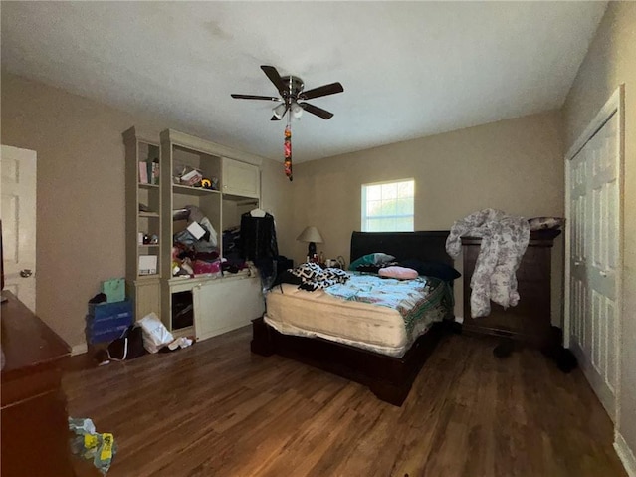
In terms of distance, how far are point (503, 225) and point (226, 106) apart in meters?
3.18

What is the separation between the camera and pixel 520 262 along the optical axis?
2.83 metres

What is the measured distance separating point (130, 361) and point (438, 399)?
2.84 m

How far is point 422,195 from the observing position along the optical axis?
13.0 ft

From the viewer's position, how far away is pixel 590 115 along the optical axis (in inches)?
82.9

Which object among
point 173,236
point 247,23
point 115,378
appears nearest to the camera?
point 247,23

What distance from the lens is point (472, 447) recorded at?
1.57 metres

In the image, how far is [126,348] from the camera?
2.72m

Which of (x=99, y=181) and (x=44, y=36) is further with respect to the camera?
(x=99, y=181)

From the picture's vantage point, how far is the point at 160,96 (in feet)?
9.09

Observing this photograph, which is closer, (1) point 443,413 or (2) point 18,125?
(1) point 443,413

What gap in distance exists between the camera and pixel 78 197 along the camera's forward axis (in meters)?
2.81

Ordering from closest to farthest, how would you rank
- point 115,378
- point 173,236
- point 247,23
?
point 247,23 → point 115,378 → point 173,236

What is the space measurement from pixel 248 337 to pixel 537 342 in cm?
322

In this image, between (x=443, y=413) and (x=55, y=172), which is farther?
(x=55, y=172)

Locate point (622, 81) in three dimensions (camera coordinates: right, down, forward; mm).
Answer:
(1773, -916, 1555)

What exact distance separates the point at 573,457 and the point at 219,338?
324 centimetres

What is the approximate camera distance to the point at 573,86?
2557mm

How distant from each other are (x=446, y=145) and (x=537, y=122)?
39.4 inches

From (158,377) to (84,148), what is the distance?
2.48 metres

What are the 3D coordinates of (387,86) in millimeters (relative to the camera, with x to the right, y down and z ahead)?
(677, -1480, 2600)

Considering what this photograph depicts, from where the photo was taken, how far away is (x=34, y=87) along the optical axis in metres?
2.54

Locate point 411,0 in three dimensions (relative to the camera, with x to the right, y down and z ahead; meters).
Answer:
(0.58, -1.47, 1.65)
